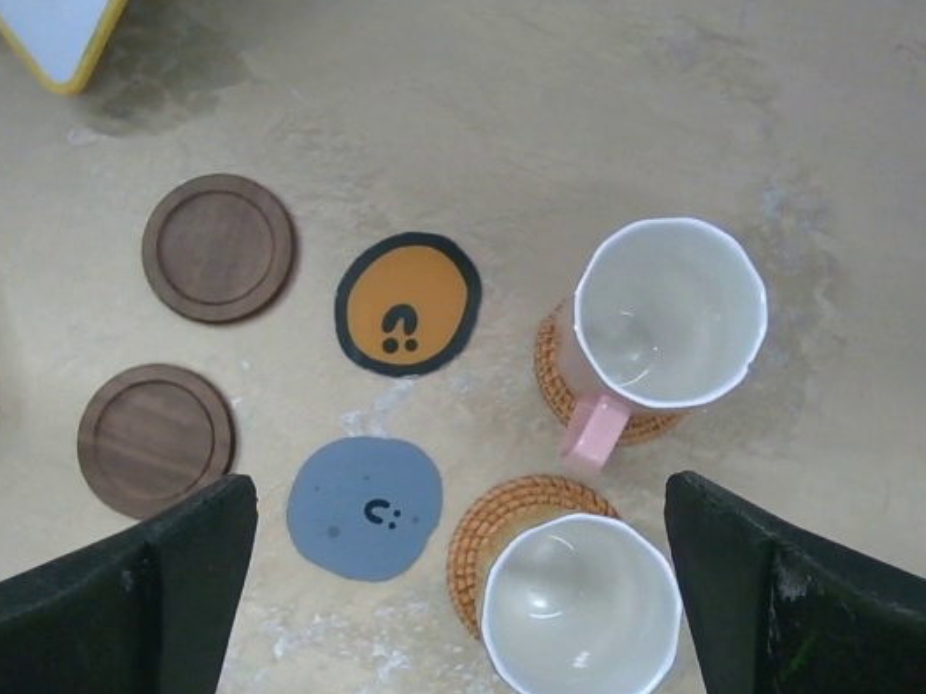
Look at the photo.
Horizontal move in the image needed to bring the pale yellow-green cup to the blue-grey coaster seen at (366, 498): left.
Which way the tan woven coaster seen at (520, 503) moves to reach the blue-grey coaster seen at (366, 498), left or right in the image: left.
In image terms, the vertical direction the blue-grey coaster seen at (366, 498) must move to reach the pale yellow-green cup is down.
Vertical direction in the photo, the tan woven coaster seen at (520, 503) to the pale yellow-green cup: down.
